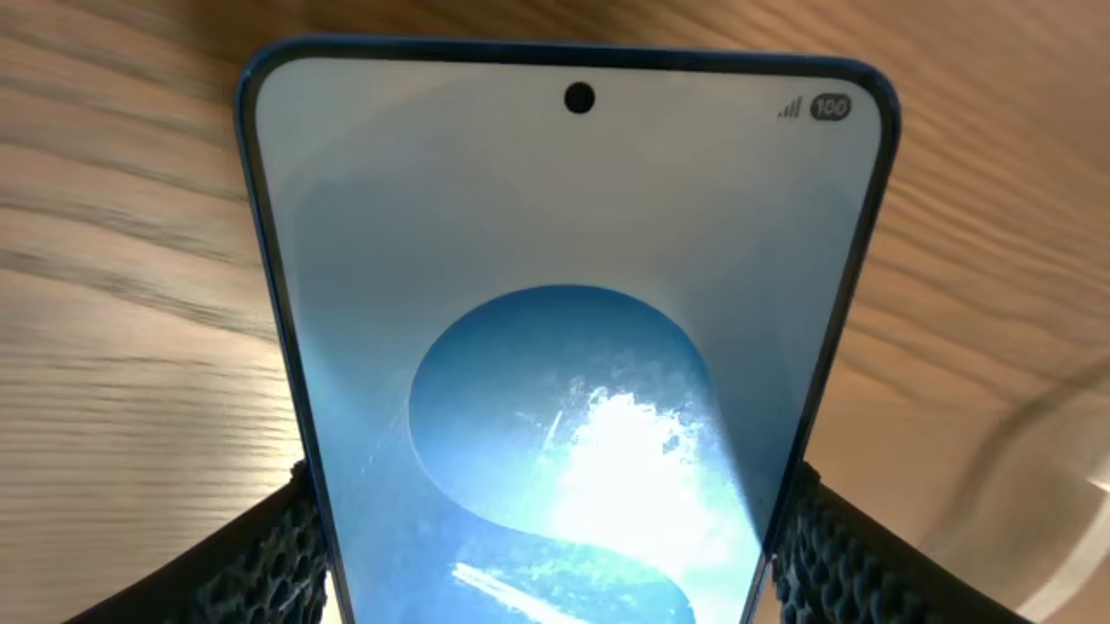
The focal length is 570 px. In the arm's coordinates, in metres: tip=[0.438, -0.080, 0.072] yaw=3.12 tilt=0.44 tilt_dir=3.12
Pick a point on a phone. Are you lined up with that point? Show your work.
Phone: pixel (564, 219)
Going straight down, the gripper lands at: (554, 511)
Offset right in the picture ≈ -0.002 m
Offset up in the picture ≈ 0.053 m
Picture right, in the arm's axes = (cos(yaw), sin(yaw)) = (cos(3.12), sin(3.12)) = (-1.000, 0.022)
Picture up, in the arm's axes = (-sin(yaw), cos(yaw)) = (-0.022, -1.000)
Move = offset right · picture right + offset up · picture up = -0.002 · (-1.000, 0.022) + 0.053 · (-0.022, -1.000) = (0.001, -0.053) m
Goal = tip + move = (0.438, -0.080) + (0.001, -0.053) = (0.439, -0.133) m
Length of the move = √(0.001² + (-0.053)²) = 0.053 m
Lined up (within 0.02 m)? 0.053 ≥ 0.02, so no
